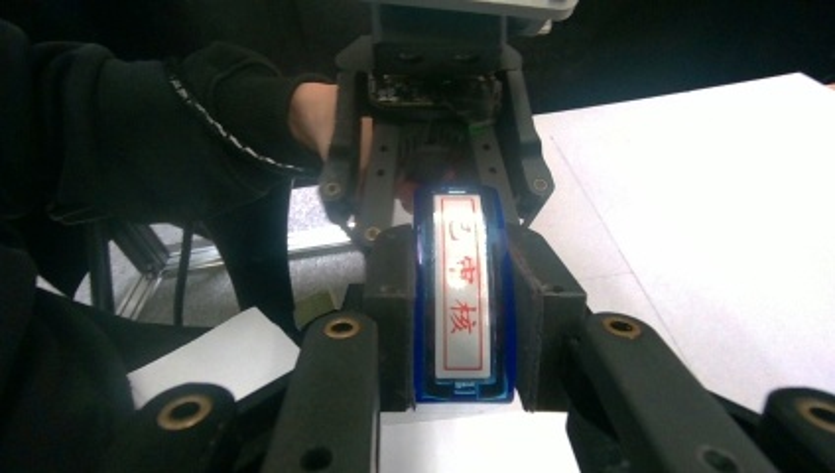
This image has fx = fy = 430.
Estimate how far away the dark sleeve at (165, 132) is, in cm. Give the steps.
Real size: about 15.1 cm
Endpoints: (49, 134), (289, 131)
Size in pixels = sqrt((289 - 49)^2 + (134 - 131)^2) = 240 px
Depth = focal length * real size / size in pixels = 430 * 15.1 / 240 = 27.1 cm
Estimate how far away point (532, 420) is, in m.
0.244
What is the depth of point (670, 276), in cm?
30.4
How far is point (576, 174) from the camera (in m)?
0.404
